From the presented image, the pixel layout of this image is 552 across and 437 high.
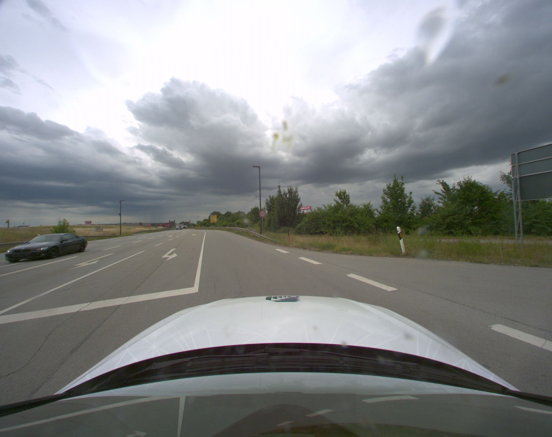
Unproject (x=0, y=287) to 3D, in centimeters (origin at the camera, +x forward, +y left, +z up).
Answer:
(580, 783, -195)

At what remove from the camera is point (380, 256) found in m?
7.73

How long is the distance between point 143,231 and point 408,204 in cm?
6304

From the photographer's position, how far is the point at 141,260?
9.36 metres

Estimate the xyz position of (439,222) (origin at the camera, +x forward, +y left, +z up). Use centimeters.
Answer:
(1585, -1223, -40)

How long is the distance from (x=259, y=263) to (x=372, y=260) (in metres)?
3.94

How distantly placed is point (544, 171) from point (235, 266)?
12.1 meters

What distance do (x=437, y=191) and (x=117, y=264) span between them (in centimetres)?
2382

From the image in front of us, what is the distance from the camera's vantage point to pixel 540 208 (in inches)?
499

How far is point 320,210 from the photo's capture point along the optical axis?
20327mm

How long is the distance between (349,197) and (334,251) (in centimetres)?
1189

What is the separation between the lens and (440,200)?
1802cm

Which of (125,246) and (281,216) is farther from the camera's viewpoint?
(281,216)

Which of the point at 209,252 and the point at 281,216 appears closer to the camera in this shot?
the point at 209,252

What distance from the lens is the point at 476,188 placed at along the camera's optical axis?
1503cm

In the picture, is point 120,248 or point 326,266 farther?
point 120,248

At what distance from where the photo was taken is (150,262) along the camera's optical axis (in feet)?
29.1

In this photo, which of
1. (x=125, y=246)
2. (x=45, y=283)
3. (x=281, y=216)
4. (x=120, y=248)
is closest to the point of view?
(x=45, y=283)

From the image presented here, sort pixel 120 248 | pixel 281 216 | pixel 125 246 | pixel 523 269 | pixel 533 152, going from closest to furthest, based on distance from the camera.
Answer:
pixel 523 269, pixel 533 152, pixel 120 248, pixel 125 246, pixel 281 216

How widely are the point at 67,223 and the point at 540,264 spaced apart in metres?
43.9

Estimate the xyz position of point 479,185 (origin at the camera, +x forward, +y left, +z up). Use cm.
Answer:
(1580, -1531, 243)

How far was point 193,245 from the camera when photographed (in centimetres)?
1546

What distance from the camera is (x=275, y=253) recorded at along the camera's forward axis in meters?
9.56
